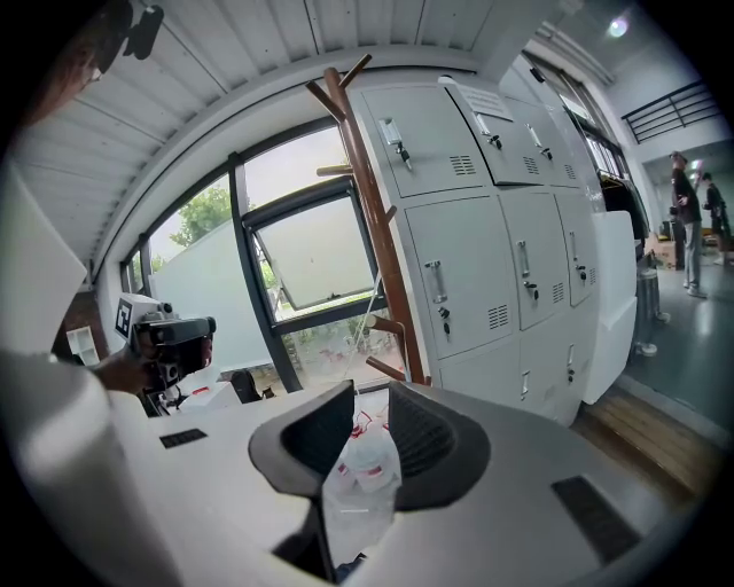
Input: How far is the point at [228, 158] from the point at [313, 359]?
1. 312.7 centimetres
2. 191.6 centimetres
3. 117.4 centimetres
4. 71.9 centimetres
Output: 2
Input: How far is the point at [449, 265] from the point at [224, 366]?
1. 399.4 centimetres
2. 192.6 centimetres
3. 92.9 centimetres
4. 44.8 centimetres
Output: 2
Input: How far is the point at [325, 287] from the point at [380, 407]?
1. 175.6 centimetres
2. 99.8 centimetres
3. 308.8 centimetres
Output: 2
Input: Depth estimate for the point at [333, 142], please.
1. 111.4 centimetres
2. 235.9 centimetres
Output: 1
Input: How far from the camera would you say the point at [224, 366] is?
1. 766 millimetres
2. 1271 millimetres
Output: 2
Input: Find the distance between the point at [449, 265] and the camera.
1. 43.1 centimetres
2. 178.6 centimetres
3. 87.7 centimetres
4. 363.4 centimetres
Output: 1
